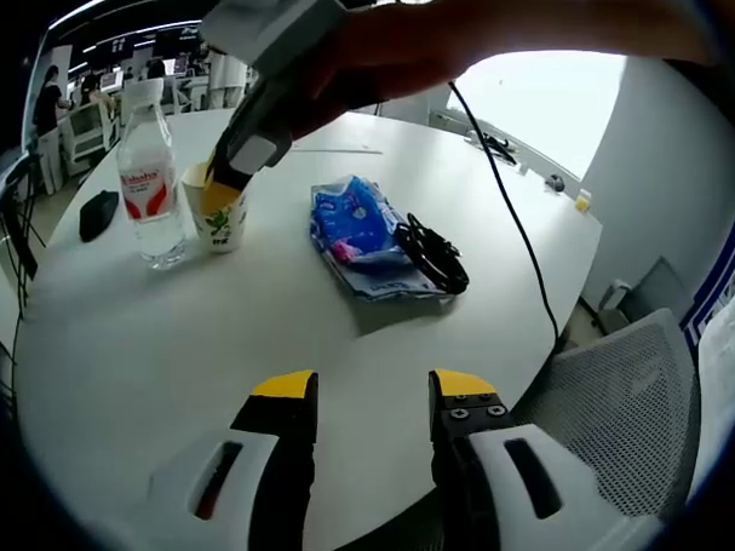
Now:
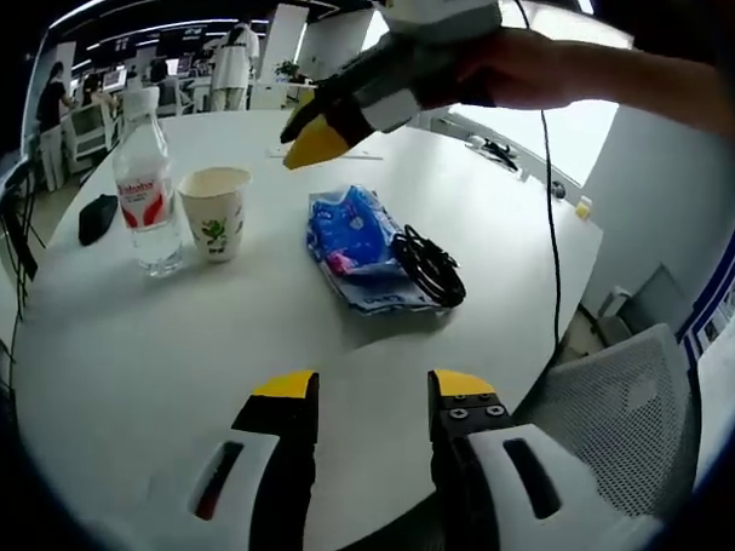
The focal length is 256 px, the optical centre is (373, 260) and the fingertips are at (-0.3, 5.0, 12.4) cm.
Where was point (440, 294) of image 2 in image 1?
[444, 281]
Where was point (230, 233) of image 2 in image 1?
[234, 223]
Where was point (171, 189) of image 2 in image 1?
[175, 179]
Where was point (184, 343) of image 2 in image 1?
[187, 335]
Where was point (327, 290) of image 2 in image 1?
[331, 278]
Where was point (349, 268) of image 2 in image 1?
[353, 256]
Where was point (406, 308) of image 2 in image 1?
[411, 294]
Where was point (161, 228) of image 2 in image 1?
[164, 219]
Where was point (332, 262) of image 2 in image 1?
[336, 250]
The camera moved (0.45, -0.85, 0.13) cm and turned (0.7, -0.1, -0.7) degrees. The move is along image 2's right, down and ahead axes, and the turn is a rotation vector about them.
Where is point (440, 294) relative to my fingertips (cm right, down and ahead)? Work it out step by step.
In image 1: (444, 281)
Lens distortion: small
With the camera's turn undone = (444, 281) rotated by (-0.7, 0.1, 0.7) degrees = (444, 285)
Parallax in y = 285 - 294 = -9 px, too small to triangulate
Depth ≈ 23.8 cm
Right of the camera ≈ 6.4 cm
Down from the camera ≈ 3.3 cm
From the fingertips = (right, down, depth) - fingertips = (6.4, 3.3, 23.8) - (-0.3, 5.0, 12.4) = (6.7, -1.7, 11.4) cm
Would the fingertips close on that exact spot? no
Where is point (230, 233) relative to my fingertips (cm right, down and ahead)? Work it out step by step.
In image 1: (234, 223)
Lens distortion: too large to triangulate
Depth ≈ 21.5 cm
Right of the camera ≈ -13.6 cm
Down from the camera ≈ -2.6 cm
From the fingertips = (right, down, depth) - fingertips = (-13.6, -2.6, 21.5) - (-0.3, 5.0, 12.4) = (-13.3, -7.6, 9.1) cm
Would the fingertips close on that exact spot? no
